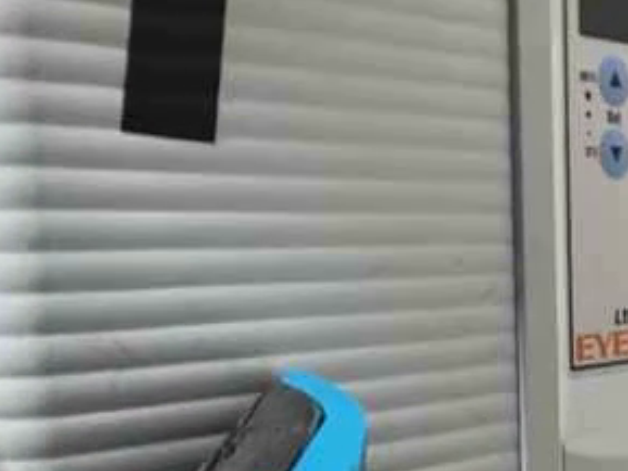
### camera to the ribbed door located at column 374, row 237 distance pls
Approximately 159 mm

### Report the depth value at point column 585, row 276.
Approximately 188 mm

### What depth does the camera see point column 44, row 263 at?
Approximately 125 mm

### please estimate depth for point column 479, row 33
Approximately 173 mm

